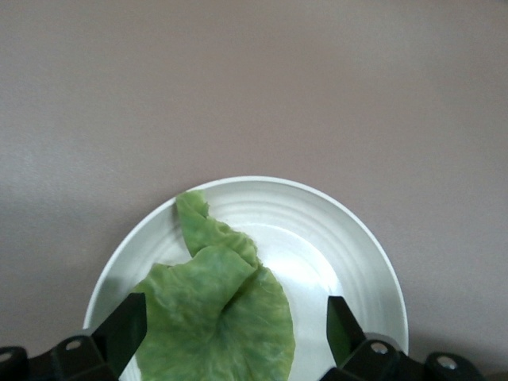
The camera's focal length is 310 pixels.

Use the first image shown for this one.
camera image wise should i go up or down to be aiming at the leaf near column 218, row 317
down
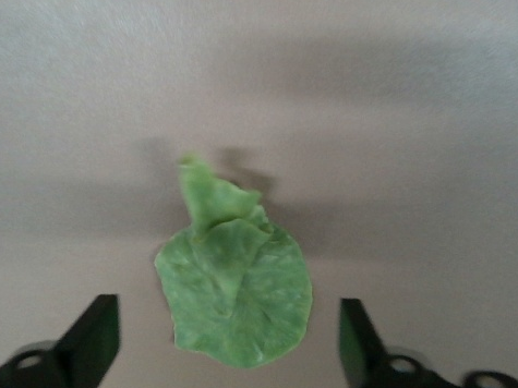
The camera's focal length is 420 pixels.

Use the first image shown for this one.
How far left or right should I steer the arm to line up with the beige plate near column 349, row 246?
right: 7.4 centimetres
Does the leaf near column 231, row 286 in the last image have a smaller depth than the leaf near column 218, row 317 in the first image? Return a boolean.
false
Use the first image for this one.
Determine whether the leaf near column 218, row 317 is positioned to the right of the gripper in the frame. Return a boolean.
false
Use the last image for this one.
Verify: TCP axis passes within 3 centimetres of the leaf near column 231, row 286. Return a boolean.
true
